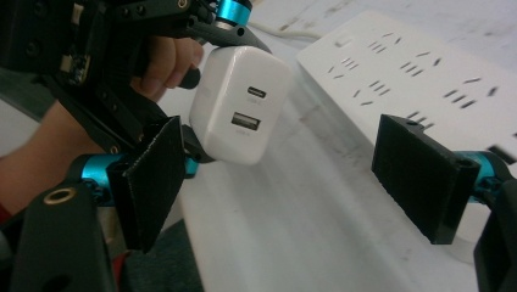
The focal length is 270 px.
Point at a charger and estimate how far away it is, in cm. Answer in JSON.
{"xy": [244, 83], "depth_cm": 10.5}
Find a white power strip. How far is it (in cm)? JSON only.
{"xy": [387, 69], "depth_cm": 19.9}
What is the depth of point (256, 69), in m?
0.105
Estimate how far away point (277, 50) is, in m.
0.351
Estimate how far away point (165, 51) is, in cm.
18.2
